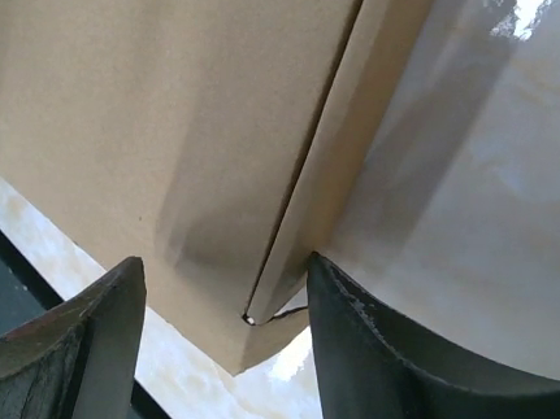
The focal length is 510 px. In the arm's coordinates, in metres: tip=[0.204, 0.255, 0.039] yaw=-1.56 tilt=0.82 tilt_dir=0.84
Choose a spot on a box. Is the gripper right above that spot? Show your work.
Box: pixel (148, 51)
Spot straight below the gripper: (226, 266)
Offset right in the picture ≈ -0.021 m
Offset up in the picture ≈ 0.060 m
Picture right, in the arm's axes = (cos(yaw), sin(yaw)) = (cos(-1.56), sin(-1.56)) = (0.011, -1.000)
Picture up, in the arm's axes = (-sin(yaw), cos(yaw)) = (1.000, 0.011)
Move = offset right × picture right + offset up × picture up = -0.021 × (0.011, -1.000) + 0.060 × (1.000, 0.011) = (0.060, 0.022) m
New position = tip + move = (0.204, 0.255) + (0.060, 0.022) = (0.264, 0.277) m
Length of the move = √(0.060² + 0.022²) = 0.064 m
Lined up (within 0.02 m)? 0.064 ≥ 0.02, so no
